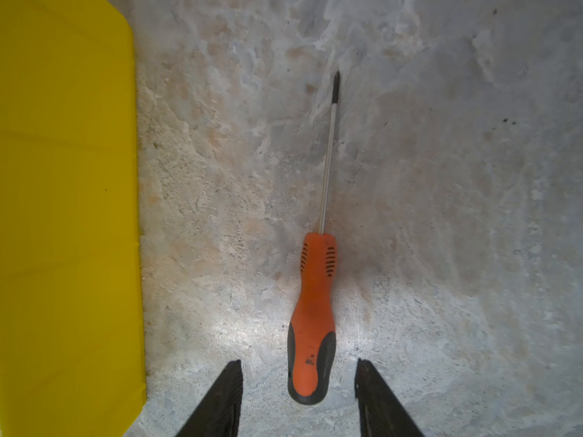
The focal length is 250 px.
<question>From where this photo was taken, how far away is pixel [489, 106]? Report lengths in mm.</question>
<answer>About 113 millimeters.</answer>
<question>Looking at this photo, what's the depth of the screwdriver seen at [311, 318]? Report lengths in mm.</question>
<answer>About 120 millimeters.</answer>
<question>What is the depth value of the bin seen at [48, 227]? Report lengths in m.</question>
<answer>About 0.098 meters.</answer>
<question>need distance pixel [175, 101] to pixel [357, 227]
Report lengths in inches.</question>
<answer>About 4.7 inches.</answer>
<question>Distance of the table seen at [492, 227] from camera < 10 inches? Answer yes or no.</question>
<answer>Yes.</answer>
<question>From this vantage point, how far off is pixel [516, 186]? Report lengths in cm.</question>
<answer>About 11.4 centimeters.</answer>
